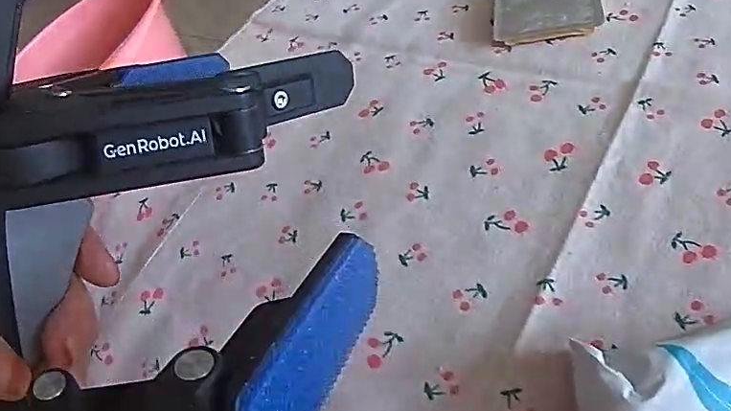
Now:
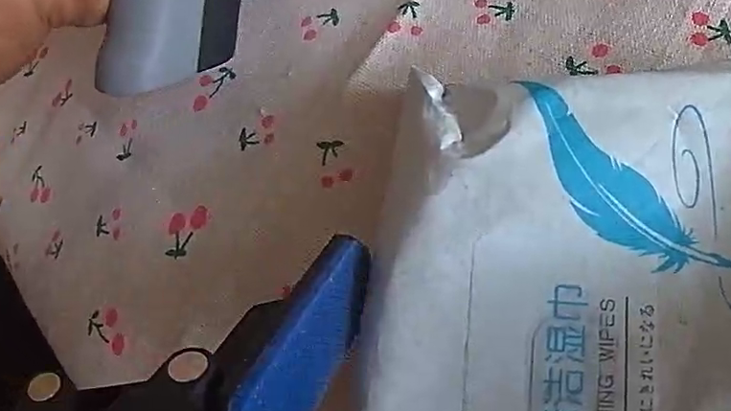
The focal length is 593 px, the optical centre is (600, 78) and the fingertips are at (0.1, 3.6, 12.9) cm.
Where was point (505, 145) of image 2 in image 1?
[665, 389]
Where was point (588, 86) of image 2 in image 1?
[705, 342]
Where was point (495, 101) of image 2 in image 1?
[649, 361]
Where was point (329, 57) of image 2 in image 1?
[488, 324]
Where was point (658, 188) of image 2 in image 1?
out of view
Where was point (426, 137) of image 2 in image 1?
[610, 391]
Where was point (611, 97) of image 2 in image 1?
[720, 346]
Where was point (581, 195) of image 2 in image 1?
[715, 410]
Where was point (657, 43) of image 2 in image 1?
out of view
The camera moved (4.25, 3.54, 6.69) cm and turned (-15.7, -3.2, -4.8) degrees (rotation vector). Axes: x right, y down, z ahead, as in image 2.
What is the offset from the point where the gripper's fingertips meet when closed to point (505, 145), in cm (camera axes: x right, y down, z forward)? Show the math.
Same point in image 1: (665, 389)
Lens distortion: noticeable, but triangulation still works here
Corrected for the turn = (665, 389) rotated by (15.7, 3.2, 4.8) degrees = (673, 210)
Disparity in x = 673 - 505 = 168 px
Pixels from centre = 673 - 600 = 73 px
Depth = (focal length * move right - pixels from centre * move ahead) / disparity = (593 * 4.25 - 73 * 6.69) / 168 = (2520.25 - 488.37) / 168 = 2031.88 / 168 = 12.1 cm
Right of the camera = (x - centre x) * depth / focal length = (505 - 600) * 12.1 / 593 = -1.9 cm
Down from the camera = (y - centre y) * depth / focal length = (145 - 78) * 12.1 / 593 = 1.4 cm
From the fingertips = (right, down, depth) - fingertips = (-1.9, 1.4, 12.1) - (0.1, 3.6, 12.9) = (-2.0, -2.2, -0.8) cm
Is that point where the fingertips would close? no
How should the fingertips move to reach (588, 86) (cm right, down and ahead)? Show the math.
Same point in image 1: (705, 342)
Lens distortion: too large to triangulate
Estimated depth ≈ 12.1 cm
Right of the camera = (x - centre x) * depth / focal length = (588 - 600) * 12.1 / 593 = -0.2 cm
Down from the camera = (y - centre y) * depth / focal length = (86 - 78) * 12.1 / 593 = 0.2 cm
From the fingertips = (right, down, depth) - fingertips = (-0.2, 0.2, 12.1) - (0.1, 3.6, 12.9) = (-0.3, -3.4, -0.8) cm
Is that point where the fingertips would close? no
